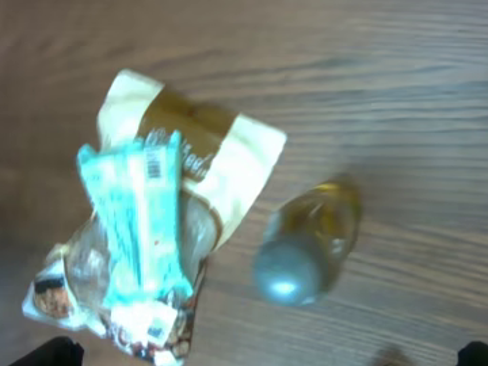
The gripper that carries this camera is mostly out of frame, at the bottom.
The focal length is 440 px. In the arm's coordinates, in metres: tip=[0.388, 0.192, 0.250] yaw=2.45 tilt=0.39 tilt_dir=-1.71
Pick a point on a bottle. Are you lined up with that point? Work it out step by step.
Bottle: pixel (309, 236)
Where the gripper would land: (333, 252)
Error right in the picture ≈ -0.011 m
Error up in the picture ≈ 0.007 m
Picture right, in the arm's axes = (cos(yaw), sin(yaw)) = (cos(2.45), sin(2.45)) = (-0.770, 0.638)
Picture up, in the arm's axes = (-sin(yaw), cos(yaw)) = (-0.638, -0.770)
Move = error right × picture right + error up × picture up = -0.011 × (-0.770, 0.638) + 0.007 × (-0.638, -0.770) = (0.004, -0.012) m
Target = tip + move = (0.388, 0.192) + (0.004, -0.012) = (0.392, 0.180) m
Distance to move = √(0.004² + (-0.012)²) = 0.013 m
Lined up (within 0.02 m)? 0.013 < 0.02, so yes
